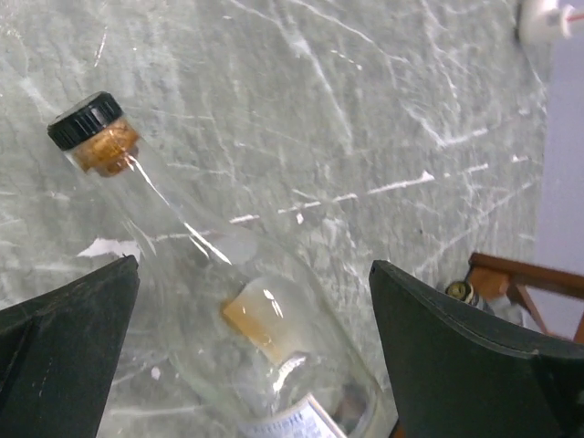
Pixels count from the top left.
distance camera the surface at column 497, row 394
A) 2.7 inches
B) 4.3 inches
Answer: A
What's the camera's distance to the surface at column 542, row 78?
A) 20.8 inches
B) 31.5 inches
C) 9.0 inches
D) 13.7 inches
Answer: A
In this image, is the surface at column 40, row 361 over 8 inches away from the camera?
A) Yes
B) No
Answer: B
